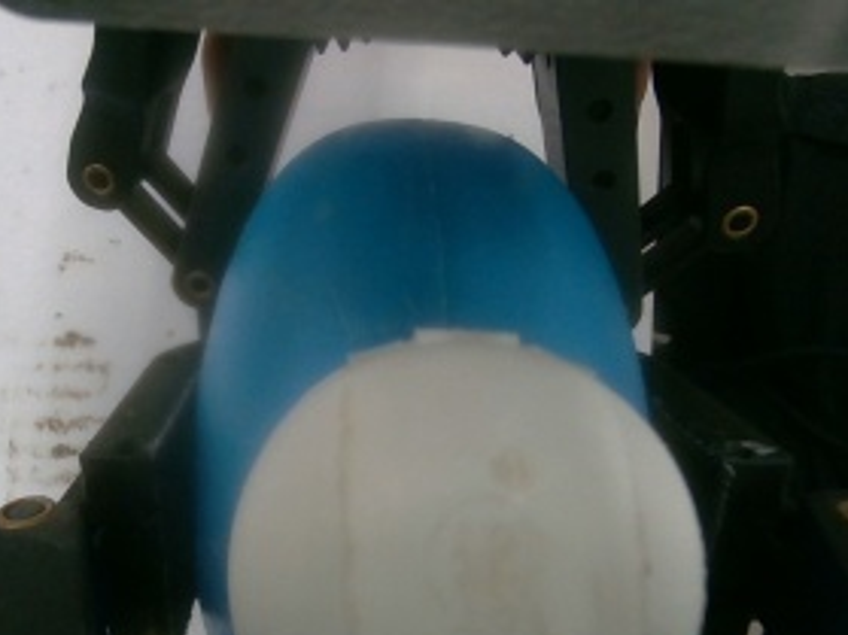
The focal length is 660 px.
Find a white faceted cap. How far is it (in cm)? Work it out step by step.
Location: (469, 554)
Edge pixels: (235, 531), (697, 531)
Span in the image = 697 - 235 = 462 px
Physical span ≈ 3.9 cm
Distance from the camera = focal length × physical span / span in the image = 660 × 3.9 / 462 = 5.6 cm
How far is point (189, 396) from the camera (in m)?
0.086
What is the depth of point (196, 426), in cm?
8.2
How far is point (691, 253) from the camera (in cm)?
10.2
